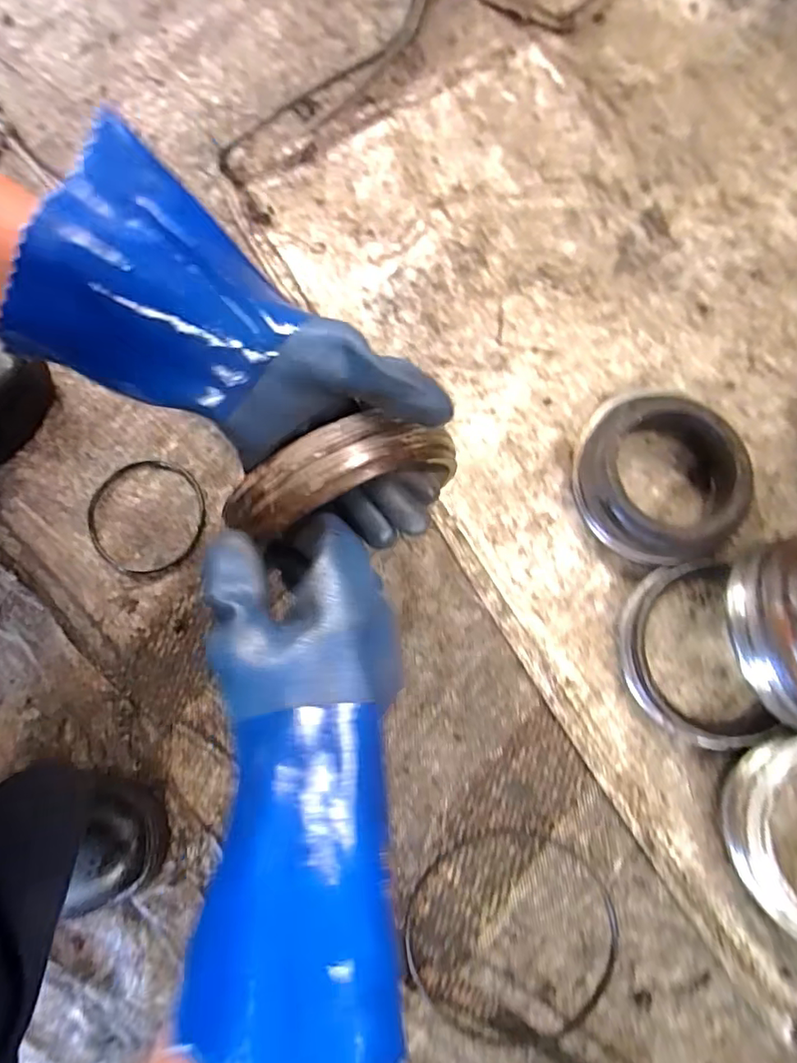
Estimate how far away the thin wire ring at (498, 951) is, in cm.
45.5
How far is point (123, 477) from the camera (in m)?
0.524
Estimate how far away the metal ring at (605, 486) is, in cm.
50.1
